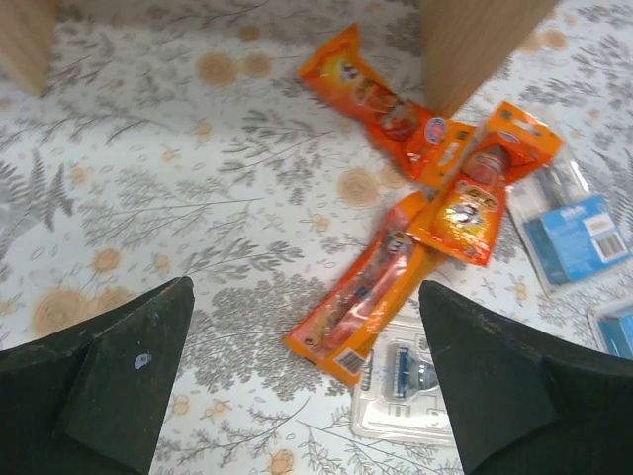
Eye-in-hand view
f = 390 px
Given 6 inches, is the surface at (60, 227) nearer the camera than that? Answer yes or no. no
Could you work out the distance between the surface at (225, 77) and the surface at (616, 281)? Give it in inches. No need to be exact. 18 inches
How far away does the surface at (616, 281) sit from the point where this was shot? Give it in inches. No need to be exact. 16 inches
